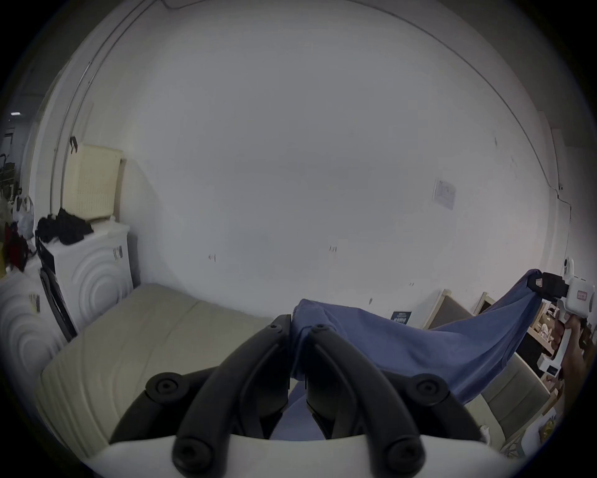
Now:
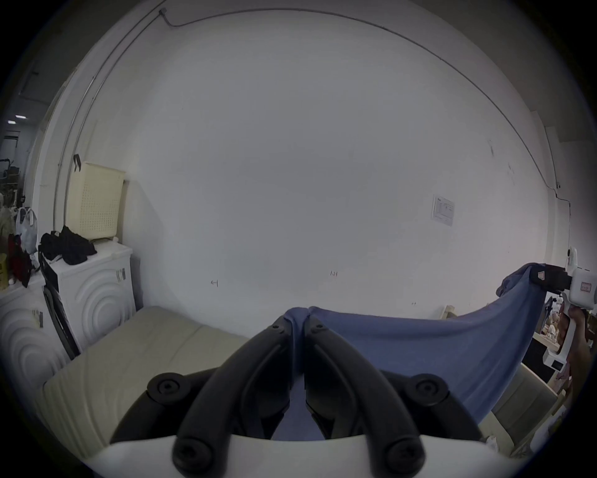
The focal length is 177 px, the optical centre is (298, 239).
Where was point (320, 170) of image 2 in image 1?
[322, 144]
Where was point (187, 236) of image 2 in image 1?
[184, 210]
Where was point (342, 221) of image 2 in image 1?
[342, 196]
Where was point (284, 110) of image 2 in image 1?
[286, 85]
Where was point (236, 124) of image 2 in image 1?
[237, 99]
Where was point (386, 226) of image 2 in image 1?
[387, 204]
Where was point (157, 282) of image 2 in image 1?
[155, 259]
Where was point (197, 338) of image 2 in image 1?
[194, 314]
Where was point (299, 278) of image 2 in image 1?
[298, 254]
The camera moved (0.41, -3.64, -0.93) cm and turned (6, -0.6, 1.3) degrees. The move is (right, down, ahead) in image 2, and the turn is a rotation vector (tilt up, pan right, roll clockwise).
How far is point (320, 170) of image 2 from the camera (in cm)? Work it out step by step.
In image 1: (322, 144)
Lens distortion: too large to triangulate
Depth ≈ 85.4 cm
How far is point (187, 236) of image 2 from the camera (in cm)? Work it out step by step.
In image 1: (184, 210)
Lens distortion: too large to triangulate
Depth ≈ 88.3 cm
